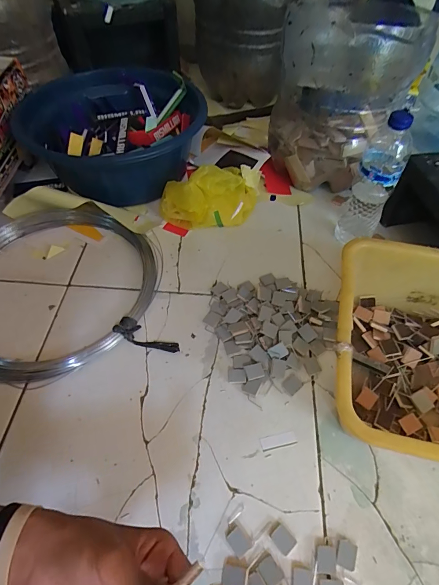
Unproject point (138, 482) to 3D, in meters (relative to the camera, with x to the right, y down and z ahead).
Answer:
(-0.097, 0.228, 0.412)

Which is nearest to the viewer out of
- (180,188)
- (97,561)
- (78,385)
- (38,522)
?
(97,561)

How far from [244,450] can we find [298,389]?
107 mm

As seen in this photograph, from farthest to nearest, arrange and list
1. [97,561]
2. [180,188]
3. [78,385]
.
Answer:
[180,188] > [78,385] > [97,561]

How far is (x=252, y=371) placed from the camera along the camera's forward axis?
0.477 m

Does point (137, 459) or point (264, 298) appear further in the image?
point (264, 298)

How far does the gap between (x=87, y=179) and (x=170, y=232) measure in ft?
0.696

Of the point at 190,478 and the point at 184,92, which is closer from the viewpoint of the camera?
the point at 190,478

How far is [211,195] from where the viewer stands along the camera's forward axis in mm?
622

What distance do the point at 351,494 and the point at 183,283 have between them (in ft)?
1.226

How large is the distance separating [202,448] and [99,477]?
0.129m

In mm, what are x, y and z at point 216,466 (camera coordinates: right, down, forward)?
(-4, 214, 421)

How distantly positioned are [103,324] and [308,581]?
0.402 metres

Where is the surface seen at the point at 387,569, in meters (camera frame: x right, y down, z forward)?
(0.176, 0.290, 0.359)

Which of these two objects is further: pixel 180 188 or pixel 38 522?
pixel 180 188

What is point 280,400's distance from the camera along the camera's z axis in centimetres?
46.2

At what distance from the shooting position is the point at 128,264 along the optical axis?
598 millimetres

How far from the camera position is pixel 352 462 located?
16.43 inches

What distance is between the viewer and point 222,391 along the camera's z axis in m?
0.474

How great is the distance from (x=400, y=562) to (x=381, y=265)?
0.346 m

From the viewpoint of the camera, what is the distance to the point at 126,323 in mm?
517

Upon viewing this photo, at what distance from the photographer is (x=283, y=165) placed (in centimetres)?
68.6

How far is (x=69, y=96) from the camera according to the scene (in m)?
0.743
